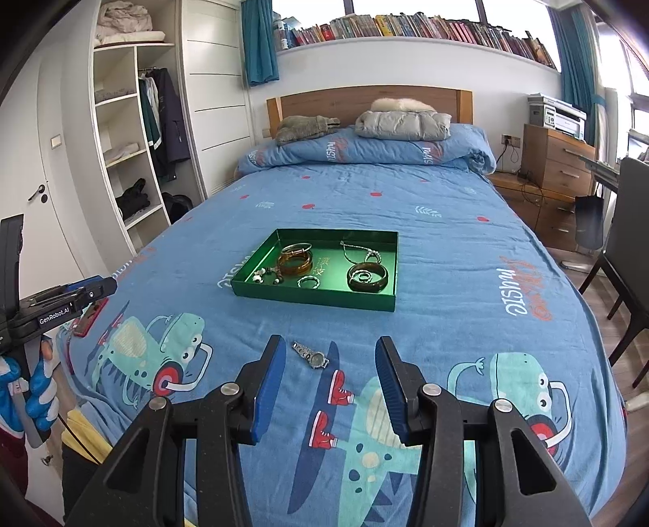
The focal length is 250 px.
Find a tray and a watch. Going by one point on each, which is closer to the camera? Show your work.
Tray: pixel (325, 294), depth ≈ 40.2 cm
Watch: pixel (311, 355), depth ≈ 33.8 cm
Comparison: 33.8 < 40.2
Closer to the camera: watch
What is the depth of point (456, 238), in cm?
56.6
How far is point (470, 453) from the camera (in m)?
0.197
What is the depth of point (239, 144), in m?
1.741
